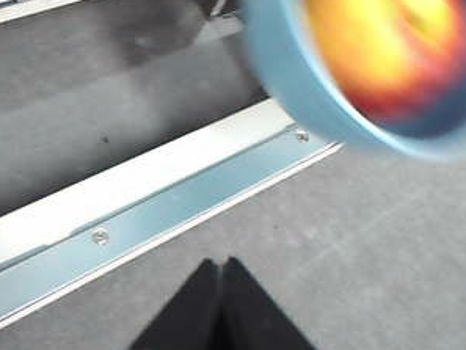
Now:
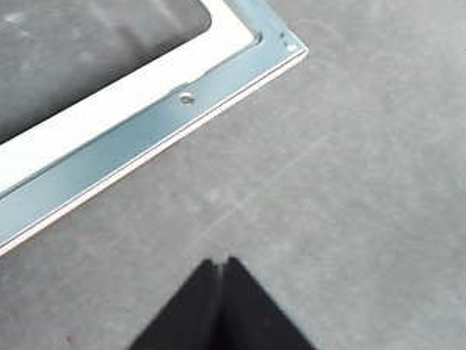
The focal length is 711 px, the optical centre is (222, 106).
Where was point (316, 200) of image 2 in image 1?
[410, 250]
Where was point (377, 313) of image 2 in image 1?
out of view
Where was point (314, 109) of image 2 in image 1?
[414, 161]
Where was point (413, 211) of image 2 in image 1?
out of view
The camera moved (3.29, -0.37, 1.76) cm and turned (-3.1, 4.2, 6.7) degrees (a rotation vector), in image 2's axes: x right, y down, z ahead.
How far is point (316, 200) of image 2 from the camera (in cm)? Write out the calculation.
In image 1: (410, 250)
Lens distortion: small
Corrected for the turn = (410, 250) rotated by (3.1, -4.2, -6.7) degrees = (367, 189)
Disparity in x = 367 − 316 = 51 px
Pixels from centre = 367 − 222 = 145 px
Depth = (focal length × move right − pixels from centre × move ahead) / disparity = (711 × 3.29 − 145 × 1.76) / 51 = (2339.19 − 255.2) / 51 = 2083.99 / 51 = 40.9 cm
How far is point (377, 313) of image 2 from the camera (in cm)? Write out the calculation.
In image 1: out of view, so can't triangulate
Depth by eye ≈ 39.0 cm
